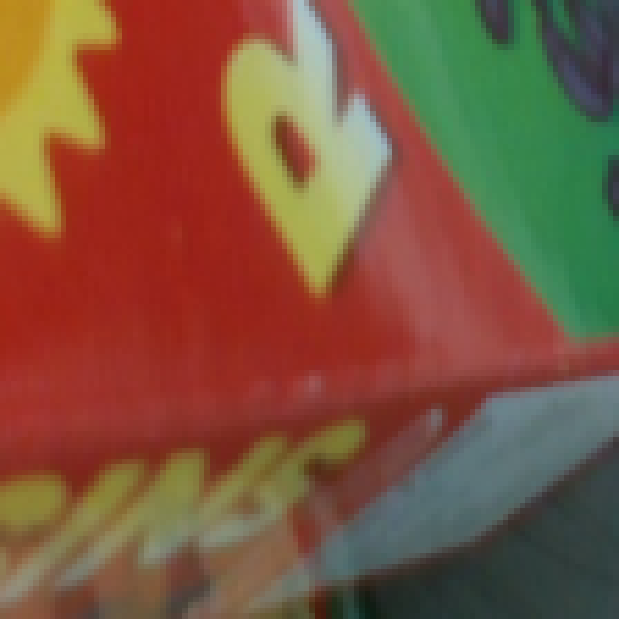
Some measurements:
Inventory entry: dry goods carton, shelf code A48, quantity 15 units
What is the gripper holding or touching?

No gripper is visible

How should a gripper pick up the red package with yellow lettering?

Grip it gently by opposite sides so it doesn't get crushed.

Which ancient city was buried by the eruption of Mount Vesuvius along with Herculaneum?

Pompeii

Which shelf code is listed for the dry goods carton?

The listed shelf code is A48.

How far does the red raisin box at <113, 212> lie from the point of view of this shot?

0.076 m.

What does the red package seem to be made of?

It seems to be made of thin printed cardboard.

